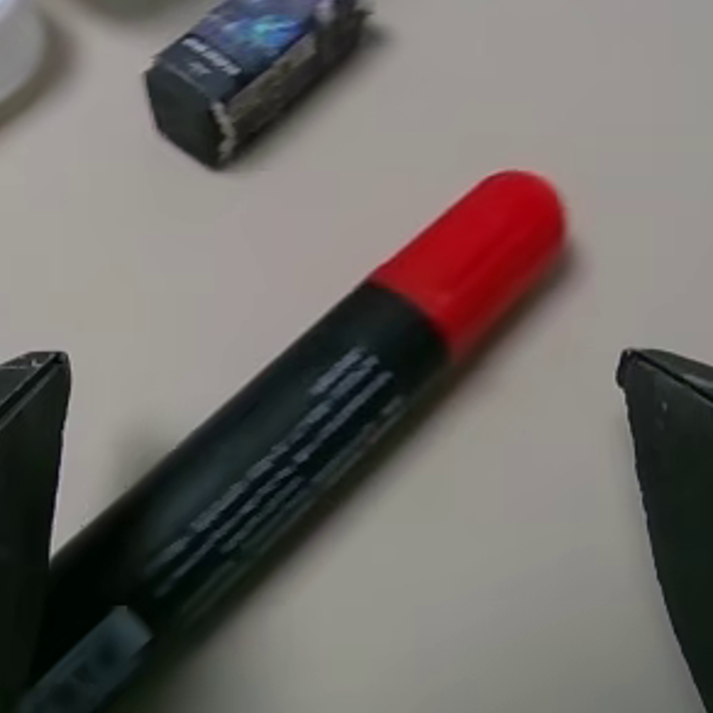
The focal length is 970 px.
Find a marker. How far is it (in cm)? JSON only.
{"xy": [172, 545], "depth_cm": 11.9}
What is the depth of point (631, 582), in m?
0.130
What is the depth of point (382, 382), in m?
0.130
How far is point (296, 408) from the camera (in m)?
0.127
